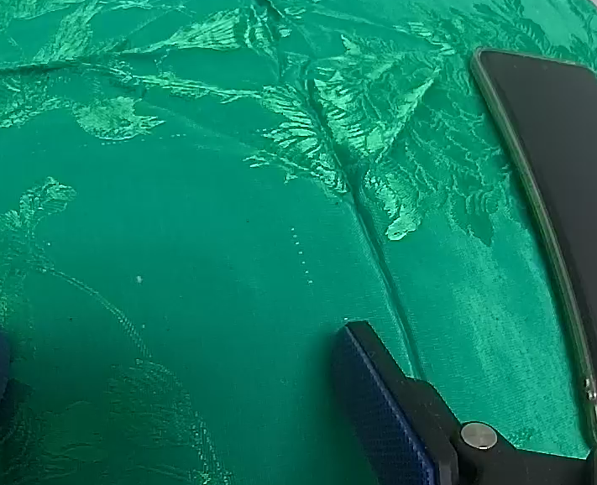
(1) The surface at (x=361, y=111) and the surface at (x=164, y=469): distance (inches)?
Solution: ~5.0 in
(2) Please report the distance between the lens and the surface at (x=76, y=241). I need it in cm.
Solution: ~12.6 cm
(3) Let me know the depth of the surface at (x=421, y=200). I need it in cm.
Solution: ~15.4 cm
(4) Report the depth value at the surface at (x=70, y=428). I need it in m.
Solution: ~0.101 m
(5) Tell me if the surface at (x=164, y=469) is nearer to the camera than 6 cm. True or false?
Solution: false
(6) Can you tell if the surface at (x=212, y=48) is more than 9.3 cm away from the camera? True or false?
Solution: true
